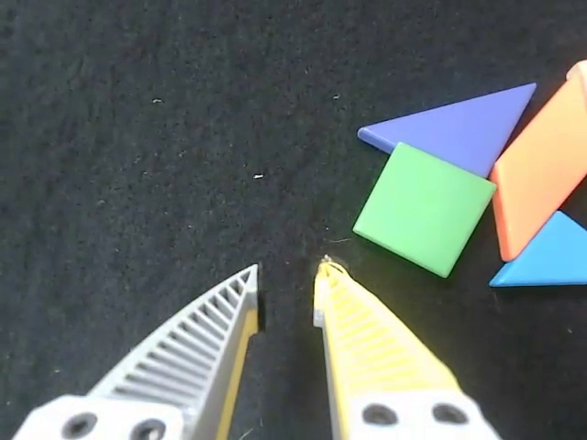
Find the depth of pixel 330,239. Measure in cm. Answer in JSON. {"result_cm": 14.8}
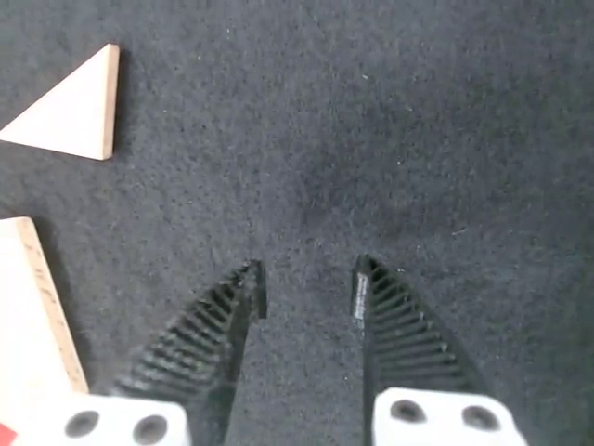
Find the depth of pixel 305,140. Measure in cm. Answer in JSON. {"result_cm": 13.5}
